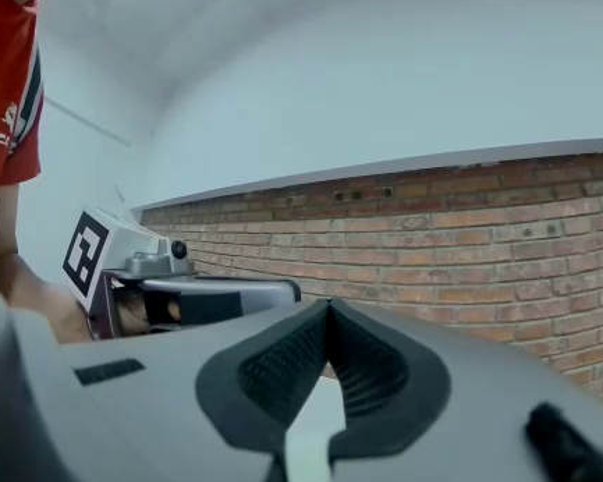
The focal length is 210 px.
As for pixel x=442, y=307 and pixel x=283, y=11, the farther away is pixel x=283, y=11.
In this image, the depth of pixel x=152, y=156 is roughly 1.891 m.
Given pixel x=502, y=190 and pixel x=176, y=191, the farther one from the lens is pixel x=176, y=191.
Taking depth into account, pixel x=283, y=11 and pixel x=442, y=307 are 2.336 m apart.
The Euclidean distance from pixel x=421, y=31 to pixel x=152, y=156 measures 2.498 m.
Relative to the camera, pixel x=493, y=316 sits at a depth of 0.468 m.
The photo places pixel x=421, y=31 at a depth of 0.535 m.
